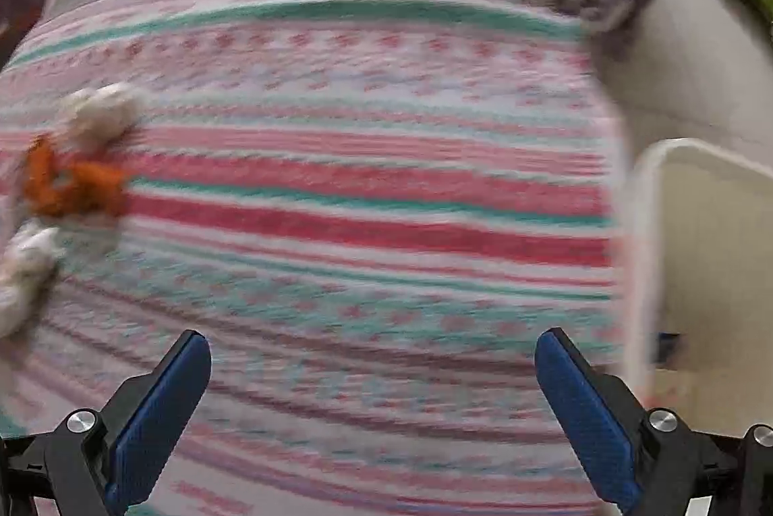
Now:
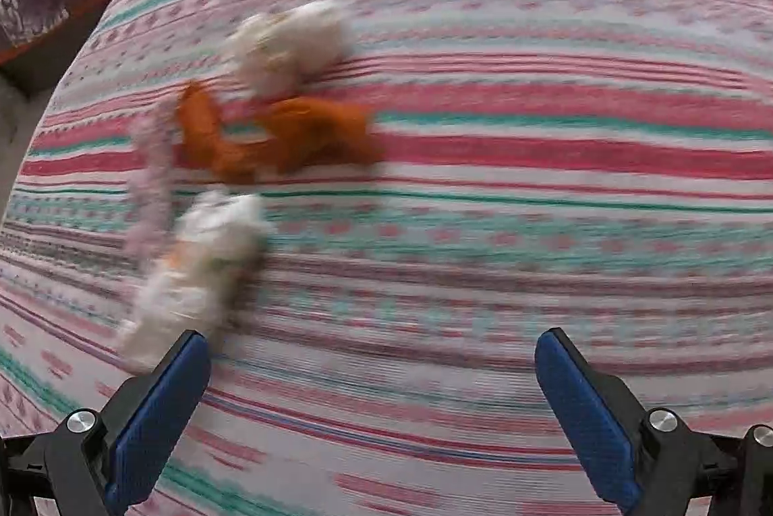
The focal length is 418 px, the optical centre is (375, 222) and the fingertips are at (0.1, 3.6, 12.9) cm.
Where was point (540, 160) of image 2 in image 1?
[224, 222]
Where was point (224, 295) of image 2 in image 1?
[29, 297]
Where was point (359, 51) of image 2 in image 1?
[143, 123]
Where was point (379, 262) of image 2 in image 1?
[109, 287]
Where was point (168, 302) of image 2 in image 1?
out of view
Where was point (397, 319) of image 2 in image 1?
[113, 327]
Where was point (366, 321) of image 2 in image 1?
[98, 325]
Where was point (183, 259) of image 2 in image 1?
[8, 267]
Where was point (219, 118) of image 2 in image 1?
[52, 166]
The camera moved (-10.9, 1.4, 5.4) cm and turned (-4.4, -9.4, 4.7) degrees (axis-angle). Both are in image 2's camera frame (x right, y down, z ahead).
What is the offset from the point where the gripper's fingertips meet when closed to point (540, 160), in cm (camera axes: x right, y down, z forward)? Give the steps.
In image 1: (224, 222)
Lens distortion: too large to triangulate
Depth ≈ 15.6 cm
Right of the camera ≈ 6.6 cm
Down from the camera ≈ -2.5 cm
Offset = (right, down, depth) - fingertips = (6.6, -2.5, 15.6) - (0.1, 3.6, 12.9) = (6.5, -6.1, 2.7) cm
If I closed now, would that point be between the fingertips? no
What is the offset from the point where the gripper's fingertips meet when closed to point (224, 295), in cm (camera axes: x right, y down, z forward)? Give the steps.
In image 1: (29, 297)
Lens distortion: too large to triangulate
Depth ≈ 16.4 cm
Right of the camera ≈ -6.3 cm
Down from the camera ≈ 3.0 cm
Offset = (right, down, depth) - fingertips = (-6.3, 3.0, 16.4) - (0.1, 3.6, 12.9) = (-6.4, -0.6, 3.5) cm
If I closed now, would that point be between the fingertips? no
